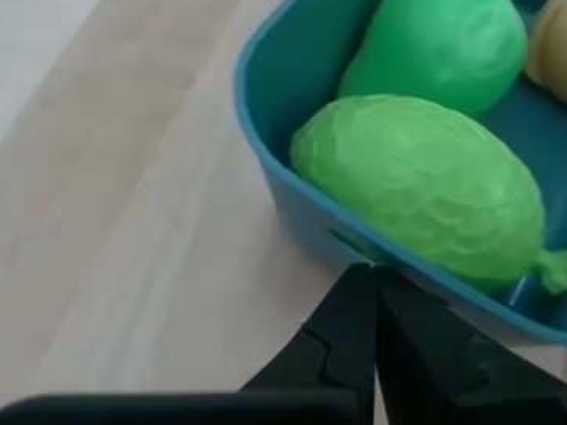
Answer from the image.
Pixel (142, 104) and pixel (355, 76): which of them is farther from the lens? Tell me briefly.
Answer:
Ranking pixel (142, 104) and pixel (355, 76) by depth, the farther comes out as pixel (142, 104).
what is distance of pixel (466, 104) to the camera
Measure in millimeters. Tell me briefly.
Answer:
Pixel (466, 104) is at a depth of 140 millimetres.
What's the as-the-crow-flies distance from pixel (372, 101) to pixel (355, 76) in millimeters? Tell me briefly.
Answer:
In the real scene, pixel (372, 101) and pixel (355, 76) are separated by 28 millimetres, point to point.
